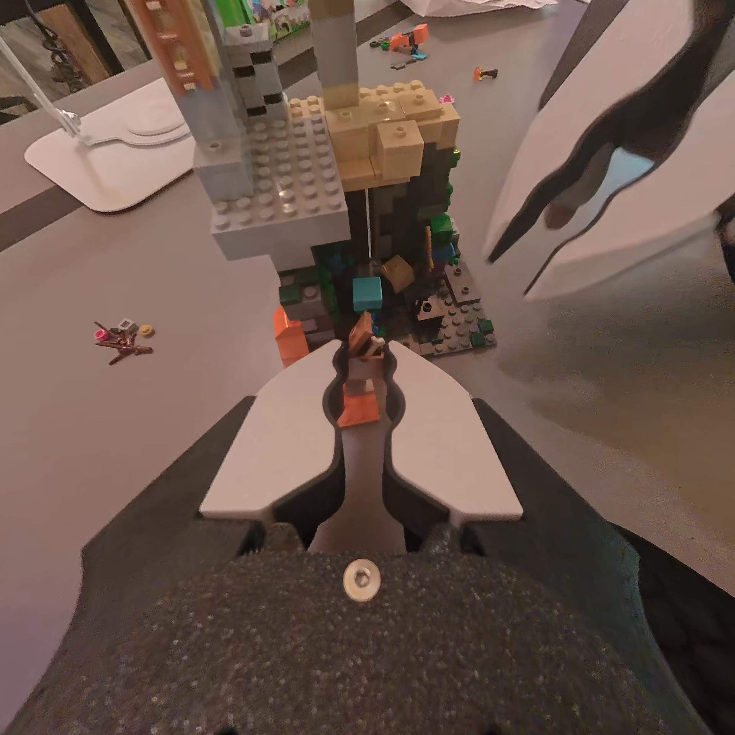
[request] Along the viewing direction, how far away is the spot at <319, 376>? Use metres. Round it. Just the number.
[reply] 0.10
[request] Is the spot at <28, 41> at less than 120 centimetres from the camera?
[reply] no
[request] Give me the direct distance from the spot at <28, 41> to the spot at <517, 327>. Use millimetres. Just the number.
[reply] 3810
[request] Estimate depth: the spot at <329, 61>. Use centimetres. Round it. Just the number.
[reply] 12
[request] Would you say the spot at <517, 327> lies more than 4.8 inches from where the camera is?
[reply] yes
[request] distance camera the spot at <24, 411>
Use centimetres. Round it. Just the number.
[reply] 19
